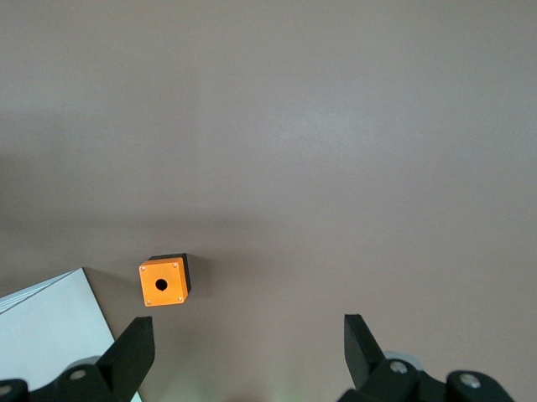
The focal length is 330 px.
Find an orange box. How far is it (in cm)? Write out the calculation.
Location: (164, 276)
Edge pixels: (141, 282), (189, 277)
Apparent size = √((189 - 141)² + (282 - 277)²) = 48 px
Real size ≈ 8.4 cm
Distance from the camera = focal length · real size / apparent size = 330 · 8.4 / 48 = 57.8 cm
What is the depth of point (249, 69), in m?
0.595
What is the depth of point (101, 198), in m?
0.623
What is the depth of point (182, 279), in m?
0.591
